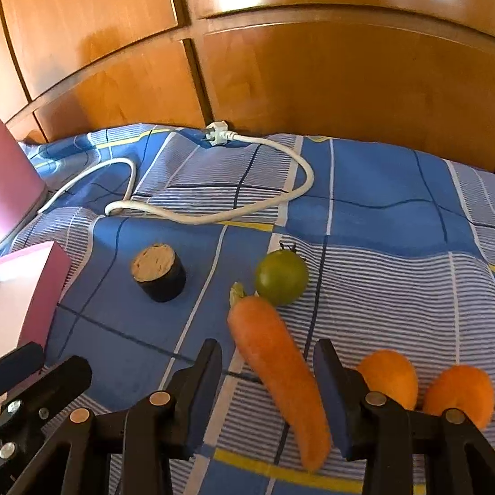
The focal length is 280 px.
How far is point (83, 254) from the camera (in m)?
0.22
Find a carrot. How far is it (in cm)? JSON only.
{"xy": [261, 336], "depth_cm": 13.5}
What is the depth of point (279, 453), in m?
0.12
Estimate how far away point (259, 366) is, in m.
0.13
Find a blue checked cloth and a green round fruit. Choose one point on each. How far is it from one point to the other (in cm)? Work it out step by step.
Blue checked cloth: pixel (443, 263), depth ≈ 16.5 cm
Green round fruit: pixel (281, 273), depth ≈ 15.5 cm
Difference across the image ≈ 11.5 cm
Depth difference = 16.5 - 15.5 = 1.0 cm
Total distance = √(difference across the image² + depth difference²) = √(11.5² + 1.0²) = 11.5 cm
